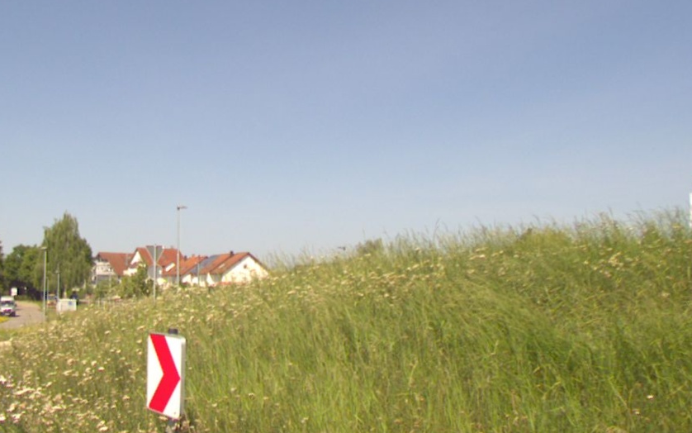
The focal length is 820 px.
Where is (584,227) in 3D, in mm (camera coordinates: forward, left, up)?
(10528, -2739, -151)

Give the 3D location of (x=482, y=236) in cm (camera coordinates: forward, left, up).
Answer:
(1137, -172, -27)

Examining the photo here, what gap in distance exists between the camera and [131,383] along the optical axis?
6.90 metres

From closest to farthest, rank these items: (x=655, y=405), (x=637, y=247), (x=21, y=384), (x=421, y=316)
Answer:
(x=655, y=405), (x=421, y=316), (x=21, y=384), (x=637, y=247)

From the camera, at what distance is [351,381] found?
560cm

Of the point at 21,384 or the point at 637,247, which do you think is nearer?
the point at 21,384

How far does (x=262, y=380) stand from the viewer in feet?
19.0

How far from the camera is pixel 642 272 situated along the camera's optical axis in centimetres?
868

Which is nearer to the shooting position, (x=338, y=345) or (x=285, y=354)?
(x=338, y=345)

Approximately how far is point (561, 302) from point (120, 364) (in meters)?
4.09

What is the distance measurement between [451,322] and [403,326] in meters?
0.47

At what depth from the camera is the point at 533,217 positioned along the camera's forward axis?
34.7 ft

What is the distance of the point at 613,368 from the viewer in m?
5.19

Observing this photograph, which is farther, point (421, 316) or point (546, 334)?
point (421, 316)

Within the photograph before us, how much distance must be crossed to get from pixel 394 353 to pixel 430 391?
0.77 meters

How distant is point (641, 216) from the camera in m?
9.62

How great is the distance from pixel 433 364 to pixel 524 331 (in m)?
0.61

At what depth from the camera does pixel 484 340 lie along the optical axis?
5.76 metres

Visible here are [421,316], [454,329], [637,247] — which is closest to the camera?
[454,329]

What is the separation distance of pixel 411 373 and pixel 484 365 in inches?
23.1

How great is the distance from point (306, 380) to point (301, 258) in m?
5.37

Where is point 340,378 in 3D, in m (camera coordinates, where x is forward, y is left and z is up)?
(5.56, 0.05, -1.05)

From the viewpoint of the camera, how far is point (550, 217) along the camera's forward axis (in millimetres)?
11001
